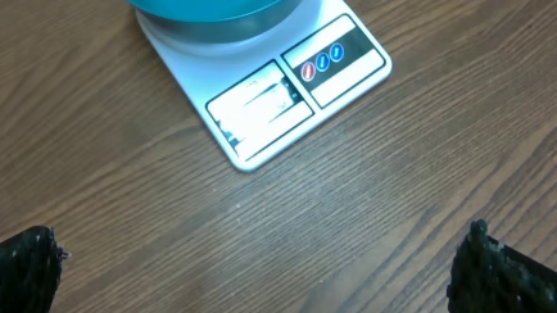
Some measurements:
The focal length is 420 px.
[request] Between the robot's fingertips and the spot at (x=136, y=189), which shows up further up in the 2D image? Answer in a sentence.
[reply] In the 2D image, the spot at (x=136, y=189) appears further up.
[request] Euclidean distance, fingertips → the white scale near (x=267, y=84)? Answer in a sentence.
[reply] From the fingertips, the distance to the white scale comes to 24.0cm.
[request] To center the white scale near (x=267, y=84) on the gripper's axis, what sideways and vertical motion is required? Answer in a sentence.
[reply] To line the gripper up with the white scale near (x=267, y=84) in its own frame, it should move 0.5cm to the right and 5.9cm down.
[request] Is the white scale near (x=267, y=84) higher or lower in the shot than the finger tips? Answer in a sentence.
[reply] In the shot, the white scale near (x=267, y=84) appears higher than the finger tips.
